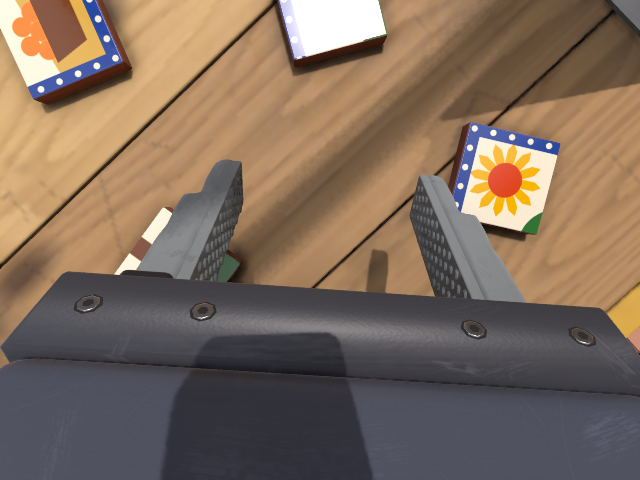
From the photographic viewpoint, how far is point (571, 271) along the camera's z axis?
0.799ft

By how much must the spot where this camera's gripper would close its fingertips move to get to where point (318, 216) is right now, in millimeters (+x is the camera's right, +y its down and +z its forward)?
(-5, 7, 74)

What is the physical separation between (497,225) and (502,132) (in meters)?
0.05

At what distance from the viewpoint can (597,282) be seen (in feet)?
0.80

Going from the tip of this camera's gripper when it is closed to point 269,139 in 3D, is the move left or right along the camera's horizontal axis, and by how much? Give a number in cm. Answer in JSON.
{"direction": "left", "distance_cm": 3.4}

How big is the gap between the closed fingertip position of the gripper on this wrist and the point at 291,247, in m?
0.08

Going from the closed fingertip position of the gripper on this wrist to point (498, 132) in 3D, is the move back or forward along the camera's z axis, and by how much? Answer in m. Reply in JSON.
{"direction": "forward", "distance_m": 0.061}

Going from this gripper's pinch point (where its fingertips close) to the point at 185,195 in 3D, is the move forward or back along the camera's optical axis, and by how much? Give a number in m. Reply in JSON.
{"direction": "back", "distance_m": 0.033}

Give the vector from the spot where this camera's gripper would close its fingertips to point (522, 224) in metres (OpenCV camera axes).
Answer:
(0.115, 0.012, 0.066)

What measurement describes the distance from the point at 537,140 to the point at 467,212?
57 mm

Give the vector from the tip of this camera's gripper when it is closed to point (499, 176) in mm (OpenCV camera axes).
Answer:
(100, -16, 63)

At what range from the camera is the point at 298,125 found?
0.23 meters

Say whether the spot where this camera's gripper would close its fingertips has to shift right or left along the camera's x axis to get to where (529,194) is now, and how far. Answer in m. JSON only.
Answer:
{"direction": "right", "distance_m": 0.119}

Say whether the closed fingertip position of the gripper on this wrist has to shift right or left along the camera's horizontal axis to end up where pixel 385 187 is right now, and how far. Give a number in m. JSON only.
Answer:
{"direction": "right", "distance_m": 0.036}

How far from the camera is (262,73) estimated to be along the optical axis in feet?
0.75

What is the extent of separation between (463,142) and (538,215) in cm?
6.2

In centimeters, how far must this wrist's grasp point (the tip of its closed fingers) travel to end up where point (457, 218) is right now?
5.5

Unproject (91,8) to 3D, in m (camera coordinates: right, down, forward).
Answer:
(-0.125, -0.127, 0.213)

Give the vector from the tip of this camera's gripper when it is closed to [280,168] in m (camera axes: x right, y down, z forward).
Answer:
(-0.027, -0.022, 0.072)

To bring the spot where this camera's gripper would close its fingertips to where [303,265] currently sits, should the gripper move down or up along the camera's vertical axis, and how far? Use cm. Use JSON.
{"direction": "down", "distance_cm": 3.7}
